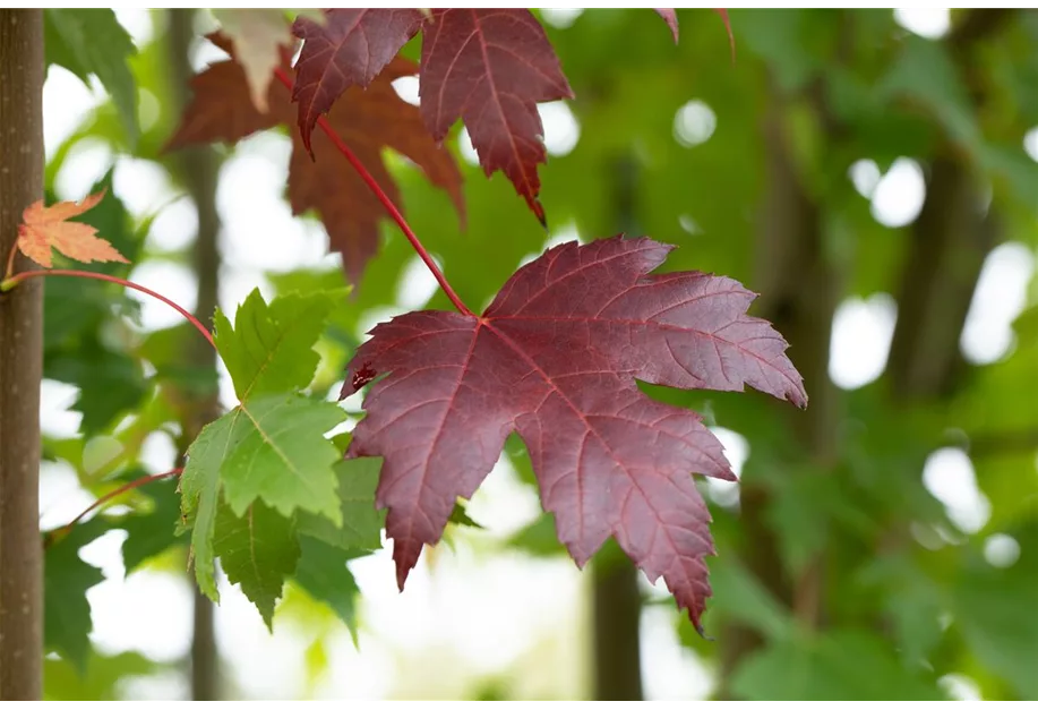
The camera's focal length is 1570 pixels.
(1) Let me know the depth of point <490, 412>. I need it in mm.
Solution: It's about 277 millimeters away.
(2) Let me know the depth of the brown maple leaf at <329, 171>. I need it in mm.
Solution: It's about 377 millimeters away.
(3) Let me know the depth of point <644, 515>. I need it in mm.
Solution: It's about 262 millimeters away.
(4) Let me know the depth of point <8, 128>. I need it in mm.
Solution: It's about 290 millimeters away.
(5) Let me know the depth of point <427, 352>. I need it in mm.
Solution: It's about 284 millimeters away.
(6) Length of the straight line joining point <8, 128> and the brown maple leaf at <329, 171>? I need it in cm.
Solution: The distance is about 10.0 centimeters.
